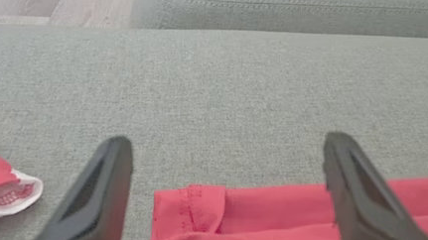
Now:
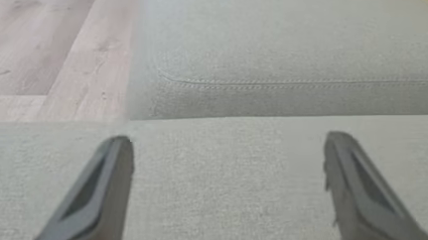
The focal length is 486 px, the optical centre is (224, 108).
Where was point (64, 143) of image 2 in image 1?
[73, 42]
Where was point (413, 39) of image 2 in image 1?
out of view
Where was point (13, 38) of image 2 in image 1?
out of view
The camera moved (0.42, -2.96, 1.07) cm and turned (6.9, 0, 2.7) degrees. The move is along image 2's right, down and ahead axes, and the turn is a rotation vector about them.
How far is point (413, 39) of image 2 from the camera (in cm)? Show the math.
Same point in image 1: out of view, so can't triangulate
Estimated depth ≈ 68.5 cm
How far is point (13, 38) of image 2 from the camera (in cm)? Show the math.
Same point in image 1: out of view, so can't triangulate
Estimated depth ≈ 162.1 cm
